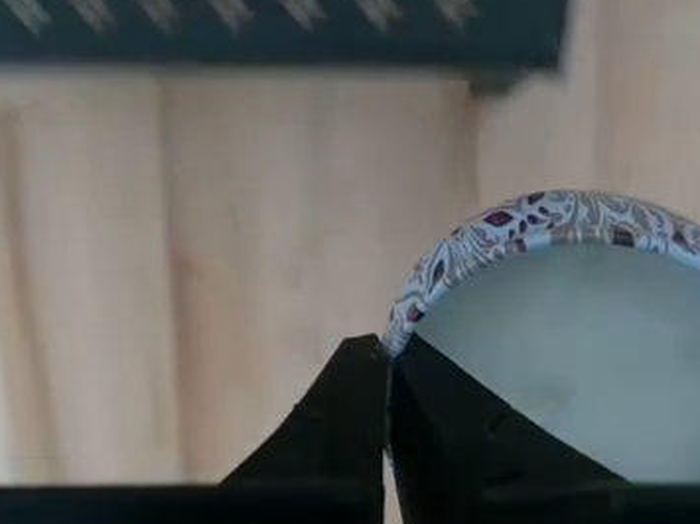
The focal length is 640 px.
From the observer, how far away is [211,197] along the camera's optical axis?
0.28m

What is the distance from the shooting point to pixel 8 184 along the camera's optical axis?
0.29m

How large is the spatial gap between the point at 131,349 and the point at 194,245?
6.0 centimetres

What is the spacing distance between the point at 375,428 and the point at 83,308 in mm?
258

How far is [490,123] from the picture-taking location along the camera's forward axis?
26.1 cm

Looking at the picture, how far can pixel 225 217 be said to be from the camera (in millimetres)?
280

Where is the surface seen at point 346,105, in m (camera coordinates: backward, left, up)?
(-0.266, 0.002, 0.066)

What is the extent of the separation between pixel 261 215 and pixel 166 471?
13.1 centimetres

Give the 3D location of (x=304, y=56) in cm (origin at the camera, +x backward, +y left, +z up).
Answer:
(-13.4, 1.0, 4.4)

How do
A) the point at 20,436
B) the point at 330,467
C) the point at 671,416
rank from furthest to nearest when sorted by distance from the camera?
the point at 20,436
the point at 671,416
the point at 330,467

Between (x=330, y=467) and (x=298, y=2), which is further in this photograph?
(x=298, y=2)

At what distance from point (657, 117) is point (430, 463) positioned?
0.23m

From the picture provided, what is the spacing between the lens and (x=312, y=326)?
0.934ft

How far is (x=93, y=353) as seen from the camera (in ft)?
0.98

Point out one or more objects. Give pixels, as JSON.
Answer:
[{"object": "candle", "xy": [620, 355]}]

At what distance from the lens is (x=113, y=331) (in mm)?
296

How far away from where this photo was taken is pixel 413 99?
10.35 inches
